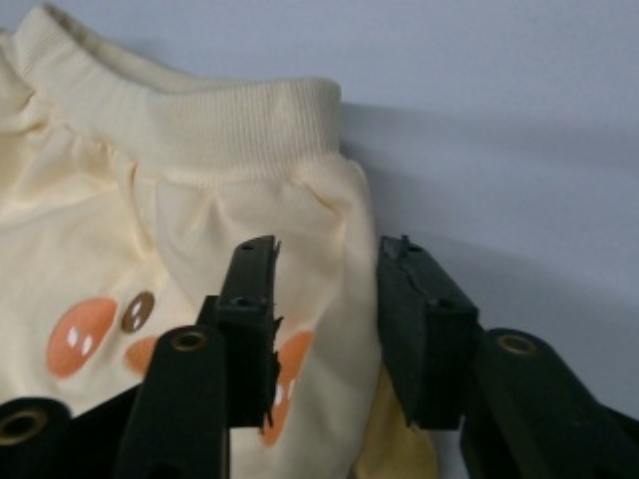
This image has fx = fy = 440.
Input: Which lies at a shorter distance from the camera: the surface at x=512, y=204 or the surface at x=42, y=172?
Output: the surface at x=512, y=204
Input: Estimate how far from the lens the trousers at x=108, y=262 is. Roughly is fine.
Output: 16 cm
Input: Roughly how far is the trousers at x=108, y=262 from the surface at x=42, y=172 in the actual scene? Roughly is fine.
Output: 6 cm
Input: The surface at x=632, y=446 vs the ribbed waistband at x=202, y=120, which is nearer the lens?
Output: the surface at x=632, y=446
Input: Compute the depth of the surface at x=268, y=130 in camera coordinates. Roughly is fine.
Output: 13 cm
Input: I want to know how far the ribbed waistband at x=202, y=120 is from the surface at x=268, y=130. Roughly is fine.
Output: 3 cm
